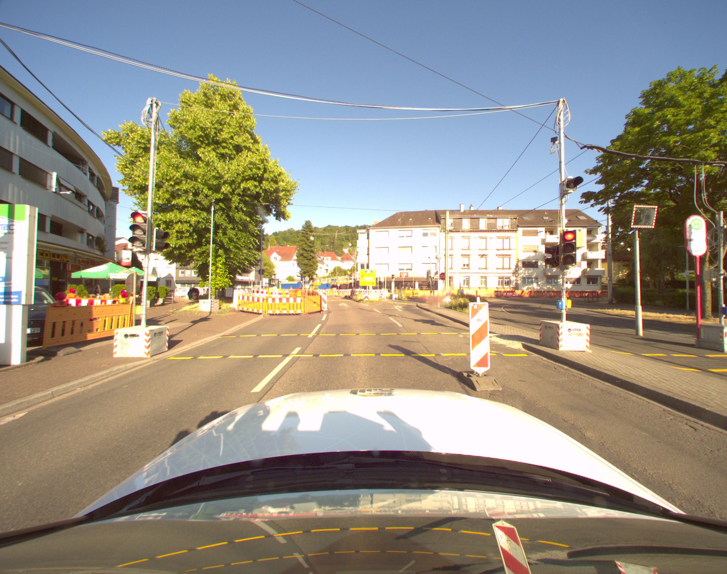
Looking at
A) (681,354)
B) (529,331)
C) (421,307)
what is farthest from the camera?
(421,307)

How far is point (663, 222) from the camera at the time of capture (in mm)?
14532

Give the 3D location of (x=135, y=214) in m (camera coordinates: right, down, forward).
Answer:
(-5.23, -1.58, 6.10)

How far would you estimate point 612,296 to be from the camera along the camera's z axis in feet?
83.0

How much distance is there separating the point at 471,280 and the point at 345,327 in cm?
4134

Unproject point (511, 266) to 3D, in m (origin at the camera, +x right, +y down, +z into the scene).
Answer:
(24.65, -3.21, 46.80)

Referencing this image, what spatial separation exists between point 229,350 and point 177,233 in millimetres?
11390

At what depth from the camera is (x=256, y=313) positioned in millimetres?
16049

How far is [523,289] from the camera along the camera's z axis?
153ft

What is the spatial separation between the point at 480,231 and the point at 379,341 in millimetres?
45168

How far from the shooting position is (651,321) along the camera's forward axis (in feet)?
43.3

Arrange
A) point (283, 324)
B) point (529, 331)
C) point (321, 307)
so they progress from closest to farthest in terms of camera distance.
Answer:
1. point (529, 331)
2. point (283, 324)
3. point (321, 307)

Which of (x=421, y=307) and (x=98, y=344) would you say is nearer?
(x=98, y=344)

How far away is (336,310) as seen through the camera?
18.5m

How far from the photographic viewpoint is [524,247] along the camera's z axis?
1842 inches

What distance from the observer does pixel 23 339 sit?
208 inches

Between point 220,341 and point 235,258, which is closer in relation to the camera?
point 220,341

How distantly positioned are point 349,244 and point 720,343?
3955 cm

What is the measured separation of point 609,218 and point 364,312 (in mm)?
13748

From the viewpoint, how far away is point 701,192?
1387cm

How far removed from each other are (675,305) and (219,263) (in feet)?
107

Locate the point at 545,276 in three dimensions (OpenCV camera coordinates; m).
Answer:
(30.27, -1.54, 46.43)

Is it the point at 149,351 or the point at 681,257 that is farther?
the point at 681,257
